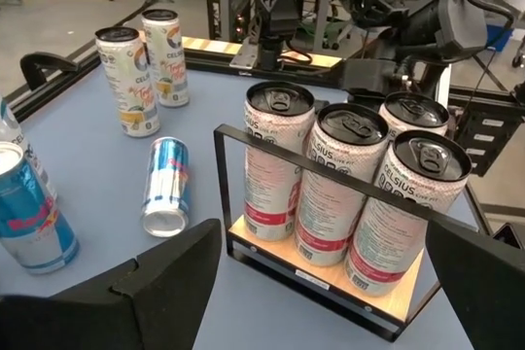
State the lateral offset of the newest can at [119, 43] with respect to the gripper tips. Measure in metres. left: 0.239 m
From the fingertips, how far forward (along the gripper axis) is the newest can at [119, 43] (metres)? 0.339 m
Would the gripper have to move left or right to meet the blue can at [166, 197]? left
Robot self-check: advance 0.51 m in gripper direction; still short of the blue can at [166, 197]? no
